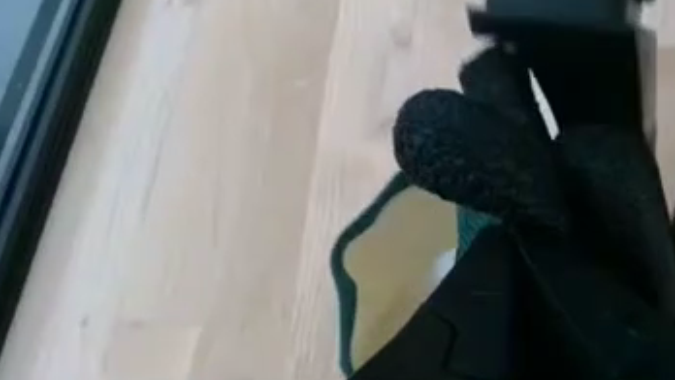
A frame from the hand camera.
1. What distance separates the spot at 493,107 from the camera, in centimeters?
11.1
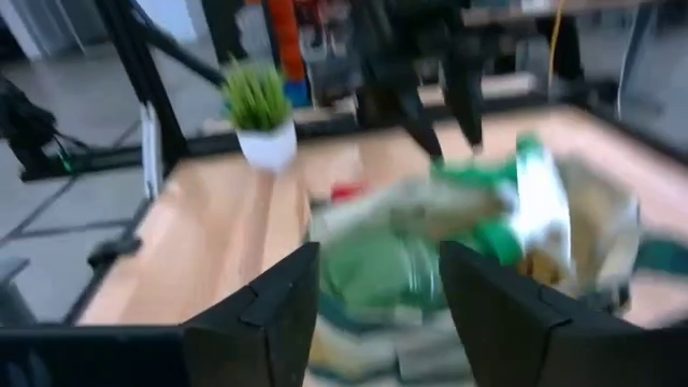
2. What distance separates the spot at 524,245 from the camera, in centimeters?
20.9
